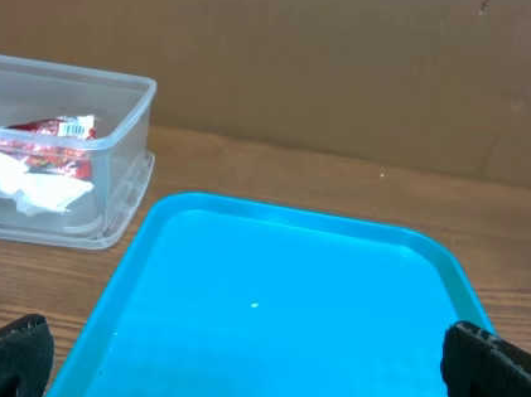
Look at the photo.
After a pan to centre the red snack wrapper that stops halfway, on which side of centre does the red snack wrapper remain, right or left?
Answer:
Left
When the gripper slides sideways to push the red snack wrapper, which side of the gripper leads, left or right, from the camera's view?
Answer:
Left
